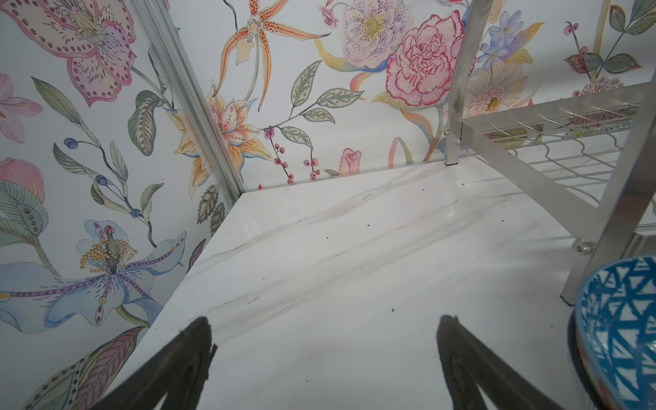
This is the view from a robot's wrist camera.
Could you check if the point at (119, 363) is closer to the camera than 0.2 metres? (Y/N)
N
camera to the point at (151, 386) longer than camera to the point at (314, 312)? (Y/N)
N
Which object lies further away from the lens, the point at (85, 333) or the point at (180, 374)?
The point at (85, 333)
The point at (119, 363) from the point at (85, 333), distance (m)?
~0.058 metres
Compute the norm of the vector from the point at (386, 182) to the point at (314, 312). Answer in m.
~0.257 metres
